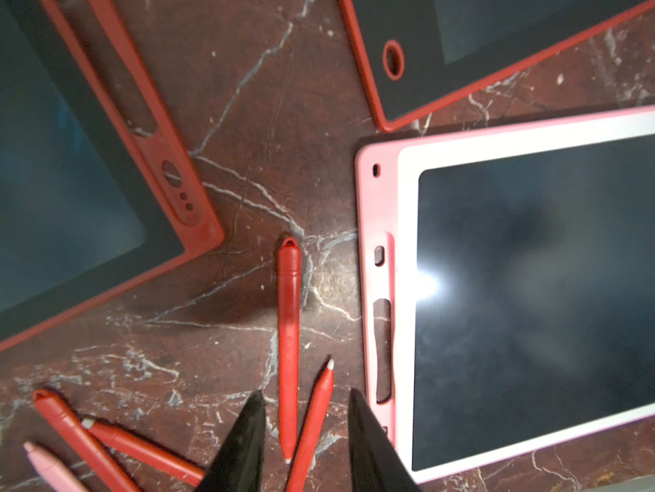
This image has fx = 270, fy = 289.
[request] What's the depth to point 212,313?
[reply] About 4.5 inches.
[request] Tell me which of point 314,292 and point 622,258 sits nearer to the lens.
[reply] Point 314,292 is closer.
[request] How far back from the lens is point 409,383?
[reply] It's roughly 5.8 inches from the lens.
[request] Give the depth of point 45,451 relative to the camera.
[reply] 4.4 inches or so.
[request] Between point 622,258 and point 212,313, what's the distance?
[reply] That's roughly 8.1 inches.
